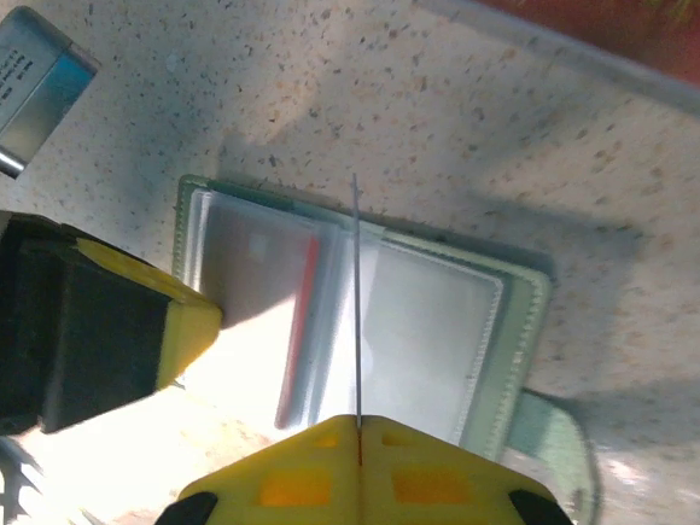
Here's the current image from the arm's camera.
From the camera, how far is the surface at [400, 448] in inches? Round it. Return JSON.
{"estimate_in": 3}
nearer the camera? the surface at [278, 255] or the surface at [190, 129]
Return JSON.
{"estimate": "surface at [278, 255]"}
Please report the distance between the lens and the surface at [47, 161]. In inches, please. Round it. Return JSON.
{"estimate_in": 11}
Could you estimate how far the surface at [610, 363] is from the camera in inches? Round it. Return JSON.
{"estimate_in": 6}
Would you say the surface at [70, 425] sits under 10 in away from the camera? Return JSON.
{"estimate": true}
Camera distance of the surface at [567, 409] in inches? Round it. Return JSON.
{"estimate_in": 6}
